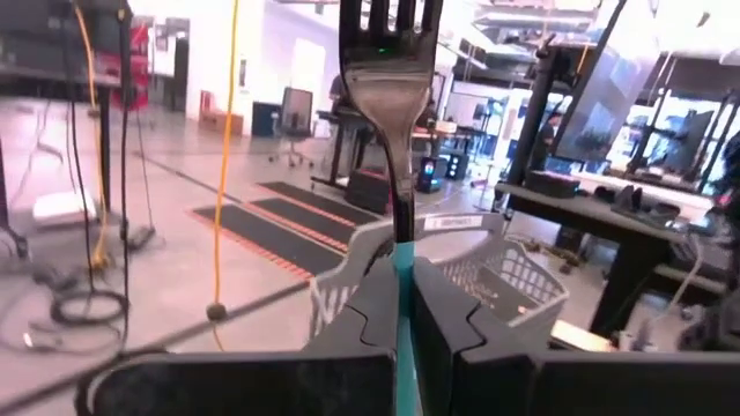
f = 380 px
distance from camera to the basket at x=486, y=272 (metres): 0.45
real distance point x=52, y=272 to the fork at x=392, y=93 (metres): 2.48
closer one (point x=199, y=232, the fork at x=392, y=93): fork at x=392, y=93
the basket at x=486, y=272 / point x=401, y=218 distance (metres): 0.38
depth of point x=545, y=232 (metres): 4.10
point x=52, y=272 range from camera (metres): 1.91
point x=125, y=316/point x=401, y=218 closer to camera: point x=401, y=218
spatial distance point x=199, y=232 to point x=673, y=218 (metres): 2.72
